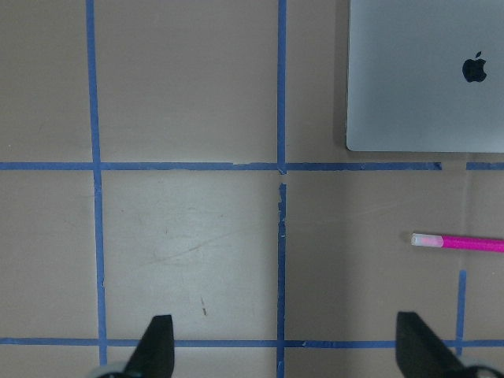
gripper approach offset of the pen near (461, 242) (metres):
0.309
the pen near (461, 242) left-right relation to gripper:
right
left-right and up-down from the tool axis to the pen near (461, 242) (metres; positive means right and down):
0.252, 0.045
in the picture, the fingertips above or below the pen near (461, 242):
below
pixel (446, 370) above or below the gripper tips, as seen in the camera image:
below
